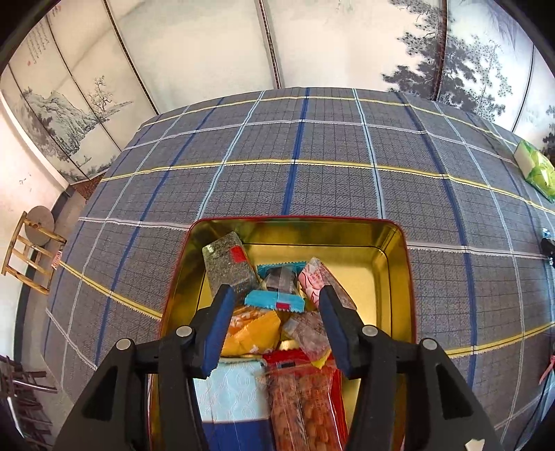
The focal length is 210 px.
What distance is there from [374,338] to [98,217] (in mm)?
449

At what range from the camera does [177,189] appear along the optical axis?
0.281m

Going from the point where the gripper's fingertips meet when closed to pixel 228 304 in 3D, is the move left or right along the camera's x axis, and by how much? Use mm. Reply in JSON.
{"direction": "left", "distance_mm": 24}

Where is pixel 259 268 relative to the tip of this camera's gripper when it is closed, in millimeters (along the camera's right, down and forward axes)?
(-14, -6, 60)

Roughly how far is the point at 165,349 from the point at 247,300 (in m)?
0.092

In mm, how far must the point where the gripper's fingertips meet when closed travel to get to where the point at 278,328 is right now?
34

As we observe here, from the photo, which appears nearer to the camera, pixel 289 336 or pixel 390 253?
pixel 289 336

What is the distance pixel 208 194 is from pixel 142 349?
0.733 feet

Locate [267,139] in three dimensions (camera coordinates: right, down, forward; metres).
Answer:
(-0.013, -0.147, 0.303)

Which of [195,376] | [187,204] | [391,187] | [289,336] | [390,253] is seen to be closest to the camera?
[195,376]

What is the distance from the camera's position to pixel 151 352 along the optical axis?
0.216ft

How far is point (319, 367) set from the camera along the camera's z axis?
0.371ft

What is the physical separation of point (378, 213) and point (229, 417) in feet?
0.752

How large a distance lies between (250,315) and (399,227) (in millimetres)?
128

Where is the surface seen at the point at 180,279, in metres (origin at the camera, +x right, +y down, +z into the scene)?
(-0.078, 0.036, 0.160)

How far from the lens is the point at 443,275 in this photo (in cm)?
16.1

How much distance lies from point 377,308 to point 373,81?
620 millimetres

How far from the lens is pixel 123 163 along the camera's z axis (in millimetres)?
382

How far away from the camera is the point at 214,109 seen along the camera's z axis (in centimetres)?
40.9

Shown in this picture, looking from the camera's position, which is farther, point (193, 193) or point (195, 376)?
point (193, 193)

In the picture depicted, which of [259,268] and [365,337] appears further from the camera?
[259,268]

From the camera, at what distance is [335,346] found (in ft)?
0.263

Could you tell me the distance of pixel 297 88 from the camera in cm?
40.3

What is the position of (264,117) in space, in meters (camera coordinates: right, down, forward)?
(-0.021, -0.214, 0.344)

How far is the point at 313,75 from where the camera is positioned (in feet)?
1.616

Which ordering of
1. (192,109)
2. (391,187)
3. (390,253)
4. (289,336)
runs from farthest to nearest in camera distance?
(192,109) > (391,187) > (390,253) > (289,336)

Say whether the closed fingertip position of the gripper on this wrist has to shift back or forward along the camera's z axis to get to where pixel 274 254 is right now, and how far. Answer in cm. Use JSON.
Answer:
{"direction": "forward", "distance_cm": 7.2}
